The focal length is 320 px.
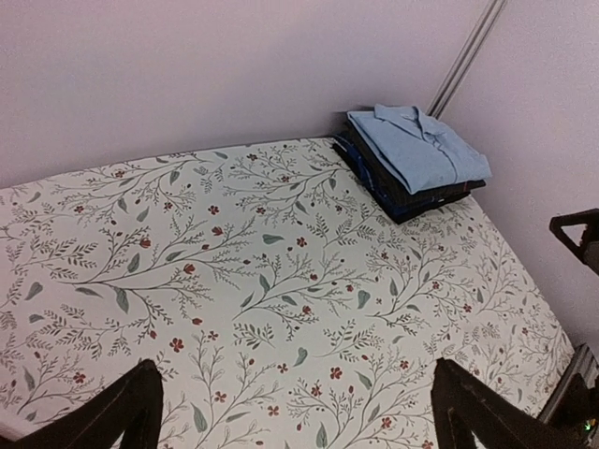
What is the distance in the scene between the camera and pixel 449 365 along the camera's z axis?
84mm

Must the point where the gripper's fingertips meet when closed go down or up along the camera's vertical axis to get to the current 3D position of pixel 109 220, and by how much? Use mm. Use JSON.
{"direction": "up", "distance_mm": 52}

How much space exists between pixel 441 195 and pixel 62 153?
681 millimetres

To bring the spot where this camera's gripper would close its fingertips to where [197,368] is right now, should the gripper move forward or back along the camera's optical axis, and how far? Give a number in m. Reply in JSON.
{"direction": "forward", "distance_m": 0.235}

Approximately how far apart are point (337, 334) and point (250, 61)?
0.43 meters

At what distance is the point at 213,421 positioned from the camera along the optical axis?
0.968 ft

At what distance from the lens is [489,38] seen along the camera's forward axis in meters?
0.60

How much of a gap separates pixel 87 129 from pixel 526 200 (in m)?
0.91

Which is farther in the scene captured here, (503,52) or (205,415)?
(503,52)

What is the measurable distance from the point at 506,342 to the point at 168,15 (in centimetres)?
75.2

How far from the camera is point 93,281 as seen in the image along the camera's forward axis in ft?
1.15

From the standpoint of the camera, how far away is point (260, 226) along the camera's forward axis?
481 mm

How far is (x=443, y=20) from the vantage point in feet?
1.81

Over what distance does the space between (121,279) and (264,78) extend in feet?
1.27

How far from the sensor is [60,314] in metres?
0.31

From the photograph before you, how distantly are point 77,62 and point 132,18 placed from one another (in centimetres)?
9.7

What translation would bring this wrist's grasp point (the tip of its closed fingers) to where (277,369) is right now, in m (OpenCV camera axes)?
(-0.023, 0.127, 0.260)

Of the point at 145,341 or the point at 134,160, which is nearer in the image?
the point at 145,341

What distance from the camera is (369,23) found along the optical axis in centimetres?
49.6

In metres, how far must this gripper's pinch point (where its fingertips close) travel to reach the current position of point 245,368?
0.29

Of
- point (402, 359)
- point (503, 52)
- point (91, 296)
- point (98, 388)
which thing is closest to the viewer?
point (98, 388)

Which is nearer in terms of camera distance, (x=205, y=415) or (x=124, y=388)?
(x=124, y=388)

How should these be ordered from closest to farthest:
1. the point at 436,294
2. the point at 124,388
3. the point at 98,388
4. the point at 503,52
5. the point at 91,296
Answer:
1. the point at 124,388
2. the point at 98,388
3. the point at 91,296
4. the point at 436,294
5. the point at 503,52

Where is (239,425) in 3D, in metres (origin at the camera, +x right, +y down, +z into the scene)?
(-0.064, 0.228, 0.301)

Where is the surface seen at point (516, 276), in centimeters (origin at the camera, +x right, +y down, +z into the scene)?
(47.9, 12.3, 57.7)

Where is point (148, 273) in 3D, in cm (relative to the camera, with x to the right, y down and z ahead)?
(-19.4, 7.0, 38.3)

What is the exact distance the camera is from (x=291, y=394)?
33.8cm
